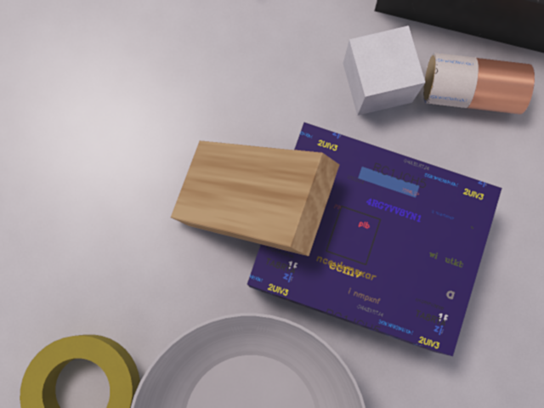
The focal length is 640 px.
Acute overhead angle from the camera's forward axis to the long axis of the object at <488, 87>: 82°
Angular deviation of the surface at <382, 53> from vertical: 90°
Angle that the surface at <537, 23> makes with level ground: 90°
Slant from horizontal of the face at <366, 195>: 0°
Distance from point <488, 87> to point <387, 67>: 52 millimetres
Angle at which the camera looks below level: 80°
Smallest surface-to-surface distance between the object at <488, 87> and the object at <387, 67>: 5 millimetres
